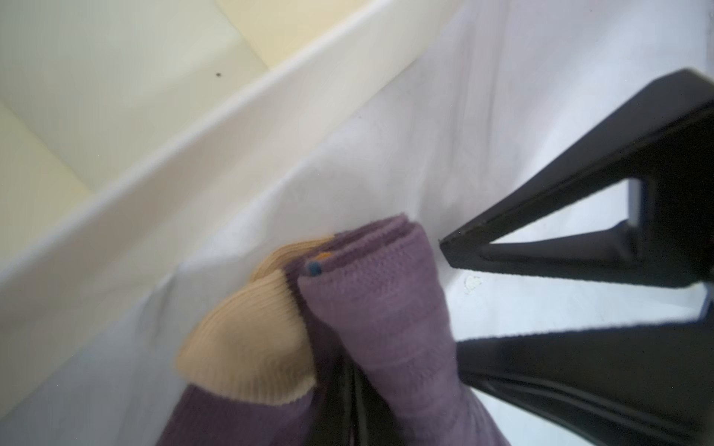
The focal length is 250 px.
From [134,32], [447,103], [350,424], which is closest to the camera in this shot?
[350,424]

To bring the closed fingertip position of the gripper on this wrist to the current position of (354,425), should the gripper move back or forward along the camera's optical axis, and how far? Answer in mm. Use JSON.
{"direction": "back", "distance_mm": 30}

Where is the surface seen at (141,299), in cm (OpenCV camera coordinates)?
(-6.9, 2.5, 8.1)

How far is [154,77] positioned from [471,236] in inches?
4.62

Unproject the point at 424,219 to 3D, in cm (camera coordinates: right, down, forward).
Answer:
(3.3, 0.1, 11.7)

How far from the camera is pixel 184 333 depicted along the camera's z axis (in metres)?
0.085

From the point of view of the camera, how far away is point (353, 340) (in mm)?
63

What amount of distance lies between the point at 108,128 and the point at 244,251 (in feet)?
0.182

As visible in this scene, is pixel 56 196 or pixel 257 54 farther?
pixel 257 54

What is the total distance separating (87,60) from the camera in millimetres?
79

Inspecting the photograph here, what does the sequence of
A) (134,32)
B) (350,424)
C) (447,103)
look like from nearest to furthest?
(350,424) < (134,32) < (447,103)

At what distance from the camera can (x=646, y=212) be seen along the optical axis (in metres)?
0.062

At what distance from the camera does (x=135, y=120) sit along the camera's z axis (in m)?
0.082

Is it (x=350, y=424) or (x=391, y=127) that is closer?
(x=350, y=424)

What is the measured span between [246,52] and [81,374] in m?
0.112

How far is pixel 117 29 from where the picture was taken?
0.082m

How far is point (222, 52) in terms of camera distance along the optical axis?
9.1cm

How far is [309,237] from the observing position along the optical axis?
0.328 feet

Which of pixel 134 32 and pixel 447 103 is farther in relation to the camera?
pixel 447 103

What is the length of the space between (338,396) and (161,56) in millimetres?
116

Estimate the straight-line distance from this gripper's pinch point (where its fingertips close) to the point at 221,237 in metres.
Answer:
0.064

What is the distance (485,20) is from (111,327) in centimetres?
21.0

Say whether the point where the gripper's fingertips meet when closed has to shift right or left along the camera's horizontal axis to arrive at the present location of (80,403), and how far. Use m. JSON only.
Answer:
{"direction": "left", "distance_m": 0.081}

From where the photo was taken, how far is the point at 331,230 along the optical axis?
0.103 metres

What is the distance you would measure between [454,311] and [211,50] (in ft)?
0.469

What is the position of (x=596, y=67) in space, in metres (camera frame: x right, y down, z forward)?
(0.165, -0.095, 0.170)

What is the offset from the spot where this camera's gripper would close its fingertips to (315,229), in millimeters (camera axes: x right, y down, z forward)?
(-15, -46, 7)
